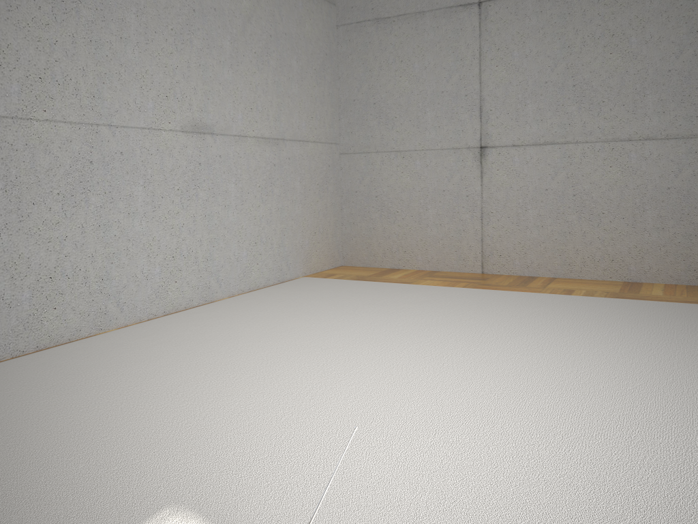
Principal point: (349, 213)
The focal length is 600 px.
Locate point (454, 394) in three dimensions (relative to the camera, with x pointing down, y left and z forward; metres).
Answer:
(0.70, -0.41, 2.35)

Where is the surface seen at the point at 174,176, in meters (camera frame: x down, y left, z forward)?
(-0.24, 1.14, 3.94)

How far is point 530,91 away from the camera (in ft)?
16.2

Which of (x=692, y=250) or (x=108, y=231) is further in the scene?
(x=692, y=250)

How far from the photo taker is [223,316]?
3804 millimetres

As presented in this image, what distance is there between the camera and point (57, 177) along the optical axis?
3199 mm

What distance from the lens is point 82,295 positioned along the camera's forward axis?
3.34 meters

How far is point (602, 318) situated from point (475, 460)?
2048 millimetres

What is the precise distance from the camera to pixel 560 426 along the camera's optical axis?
6.66 ft

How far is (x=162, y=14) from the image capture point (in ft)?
12.6

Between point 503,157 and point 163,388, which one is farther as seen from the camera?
point 503,157

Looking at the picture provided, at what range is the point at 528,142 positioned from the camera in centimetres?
498

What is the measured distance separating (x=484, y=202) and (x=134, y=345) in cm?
316

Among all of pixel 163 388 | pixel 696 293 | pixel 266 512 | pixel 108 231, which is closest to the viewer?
pixel 266 512

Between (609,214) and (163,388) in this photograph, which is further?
(609,214)

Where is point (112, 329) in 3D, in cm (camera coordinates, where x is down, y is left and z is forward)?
(67, 138, 352)

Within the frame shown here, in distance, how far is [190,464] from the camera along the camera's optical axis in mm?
1815

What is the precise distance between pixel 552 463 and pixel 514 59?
3.87 meters

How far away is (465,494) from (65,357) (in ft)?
7.19

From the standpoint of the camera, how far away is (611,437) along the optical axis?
6.35ft

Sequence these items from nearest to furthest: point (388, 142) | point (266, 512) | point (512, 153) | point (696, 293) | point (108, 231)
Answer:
point (266, 512) < point (108, 231) < point (696, 293) < point (512, 153) < point (388, 142)

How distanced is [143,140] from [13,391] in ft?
5.58

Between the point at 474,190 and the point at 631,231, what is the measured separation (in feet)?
4.19
